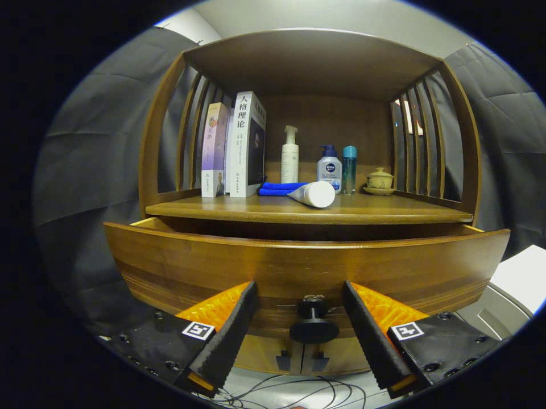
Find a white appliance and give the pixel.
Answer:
[523, 282]

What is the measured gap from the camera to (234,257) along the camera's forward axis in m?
0.145

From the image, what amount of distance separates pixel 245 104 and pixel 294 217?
31.0cm

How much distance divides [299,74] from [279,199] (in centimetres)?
39.1

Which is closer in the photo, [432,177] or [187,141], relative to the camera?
[432,177]

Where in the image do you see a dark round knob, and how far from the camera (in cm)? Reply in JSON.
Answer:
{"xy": [313, 323], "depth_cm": 10.0}

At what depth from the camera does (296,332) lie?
0.103 metres

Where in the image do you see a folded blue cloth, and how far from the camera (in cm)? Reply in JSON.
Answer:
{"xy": [281, 187], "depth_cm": 39.8}

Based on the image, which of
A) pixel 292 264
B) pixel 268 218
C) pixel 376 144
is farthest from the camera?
pixel 376 144

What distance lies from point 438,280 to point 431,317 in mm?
106

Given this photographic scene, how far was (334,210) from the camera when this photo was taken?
0.236 meters

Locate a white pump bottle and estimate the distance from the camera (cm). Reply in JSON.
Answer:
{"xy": [290, 155], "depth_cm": 44.3}

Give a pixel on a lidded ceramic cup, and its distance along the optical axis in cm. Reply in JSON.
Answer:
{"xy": [379, 180], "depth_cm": 40.9}

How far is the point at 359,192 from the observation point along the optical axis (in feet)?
1.667

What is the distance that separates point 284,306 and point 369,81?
1.930 ft

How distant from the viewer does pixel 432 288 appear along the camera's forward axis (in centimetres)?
11.6

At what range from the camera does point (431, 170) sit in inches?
11.45

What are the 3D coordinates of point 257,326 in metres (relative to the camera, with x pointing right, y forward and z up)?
(-0.023, 0.153, -0.144)

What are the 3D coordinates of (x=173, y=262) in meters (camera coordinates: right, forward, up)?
(-0.103, 0.159, -0.064)

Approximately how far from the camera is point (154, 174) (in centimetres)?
27.8

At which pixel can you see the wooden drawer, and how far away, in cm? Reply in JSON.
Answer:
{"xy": [307, 266], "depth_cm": 13.5}

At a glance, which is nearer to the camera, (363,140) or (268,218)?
(268,218)

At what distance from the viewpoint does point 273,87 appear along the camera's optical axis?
0.465 meters
